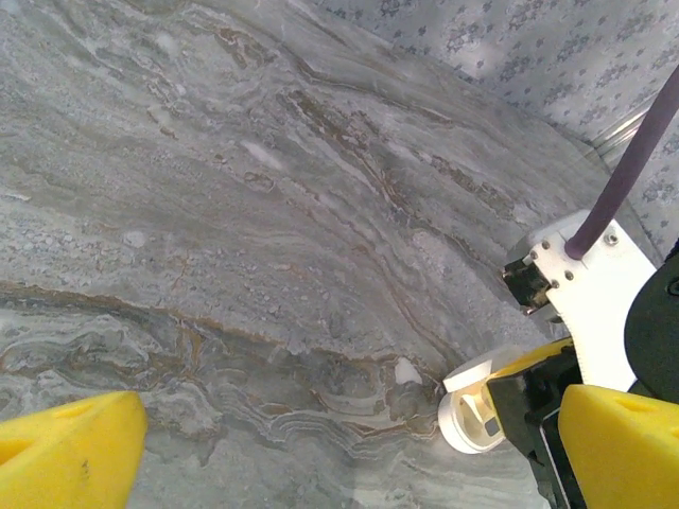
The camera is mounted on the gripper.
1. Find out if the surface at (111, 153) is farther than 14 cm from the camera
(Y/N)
Y
